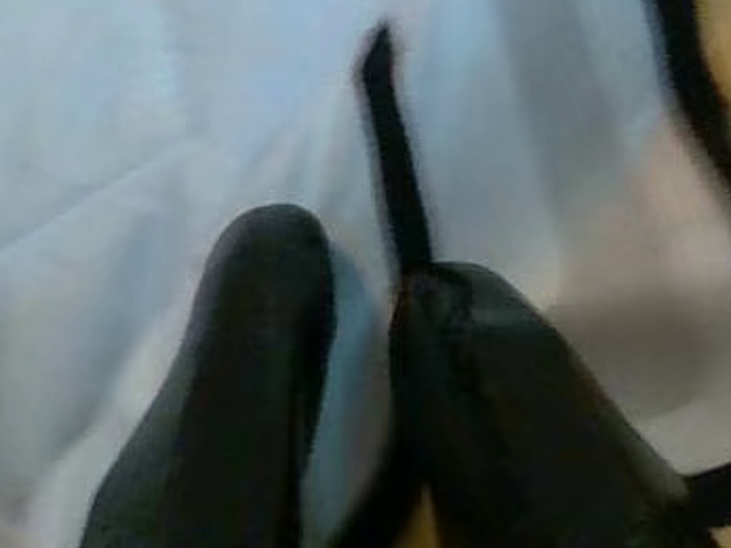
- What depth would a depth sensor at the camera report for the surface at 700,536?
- Approximately 68 millimeters.
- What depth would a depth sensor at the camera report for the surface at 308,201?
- Approximately 113 millimeters.
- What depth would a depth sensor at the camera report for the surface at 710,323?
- Approximately 94 millimeters.
